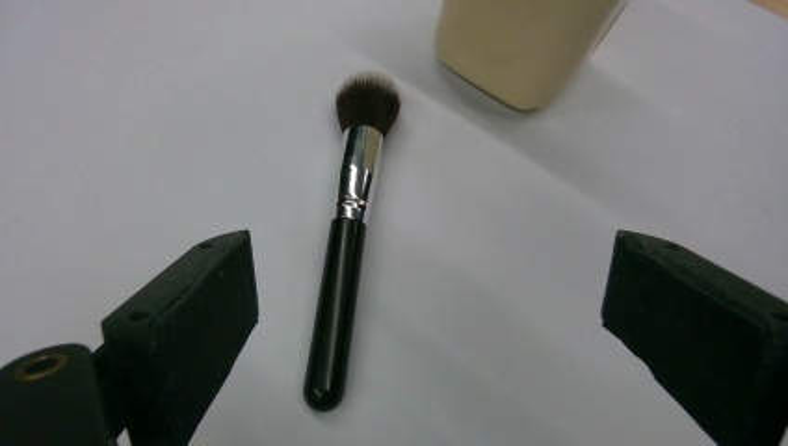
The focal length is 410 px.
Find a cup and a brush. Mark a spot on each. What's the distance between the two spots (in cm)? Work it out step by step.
Cup: at (525, 45), depth ~ 19.3 cm
Brush: at (348, 251), depth ~ 17.9 cm
Offset across the image ~ 12.8 cm
Depth offset = 19.3 - 17.9 = 1.4 cm
Total distance = sqrt(offset across the image**2 + depth offset**2) = sqrt(12.8**2 + 1.4**2) = 12.9 cm
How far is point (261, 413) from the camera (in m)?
0.16
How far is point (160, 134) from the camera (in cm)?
21.1
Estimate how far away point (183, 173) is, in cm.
20.2
